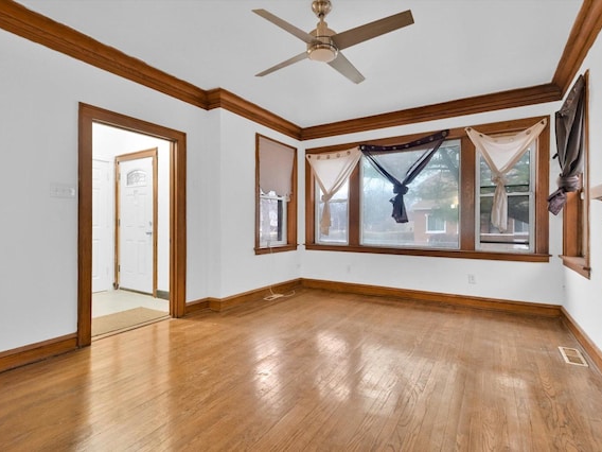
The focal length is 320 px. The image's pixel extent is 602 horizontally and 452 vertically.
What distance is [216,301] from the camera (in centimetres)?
404

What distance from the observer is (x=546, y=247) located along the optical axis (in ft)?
12.0

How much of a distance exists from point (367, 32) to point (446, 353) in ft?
8.51

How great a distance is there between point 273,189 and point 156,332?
263 cm

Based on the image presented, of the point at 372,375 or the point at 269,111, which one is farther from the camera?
the point at 269,111

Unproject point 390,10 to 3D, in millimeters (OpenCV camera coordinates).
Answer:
(682, -1636, 2364)

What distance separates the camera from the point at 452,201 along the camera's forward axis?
169 inches

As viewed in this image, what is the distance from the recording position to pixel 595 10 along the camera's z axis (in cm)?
225

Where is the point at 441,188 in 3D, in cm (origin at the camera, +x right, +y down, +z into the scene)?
(199, -53, 438)

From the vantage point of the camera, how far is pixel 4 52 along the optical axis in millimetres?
2481

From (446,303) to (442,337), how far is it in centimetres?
136

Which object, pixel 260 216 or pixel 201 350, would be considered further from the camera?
pixel 260 216

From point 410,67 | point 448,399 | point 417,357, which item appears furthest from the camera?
point 410,67

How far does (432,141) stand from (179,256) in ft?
12.1

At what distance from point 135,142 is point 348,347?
171 inches

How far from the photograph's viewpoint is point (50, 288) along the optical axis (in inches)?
107

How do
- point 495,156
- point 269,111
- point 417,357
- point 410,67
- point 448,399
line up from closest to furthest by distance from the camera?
point 448,399, point 417,357, point 410,67, point 495,156, point 269,111

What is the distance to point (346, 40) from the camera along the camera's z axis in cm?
225

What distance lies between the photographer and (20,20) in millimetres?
2510

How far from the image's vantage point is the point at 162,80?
355cm

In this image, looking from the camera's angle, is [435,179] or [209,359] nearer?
[209,359]

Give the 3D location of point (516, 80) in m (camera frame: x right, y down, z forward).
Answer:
(2.47, -1.67, 3.51)

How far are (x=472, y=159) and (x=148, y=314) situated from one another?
15.0ft
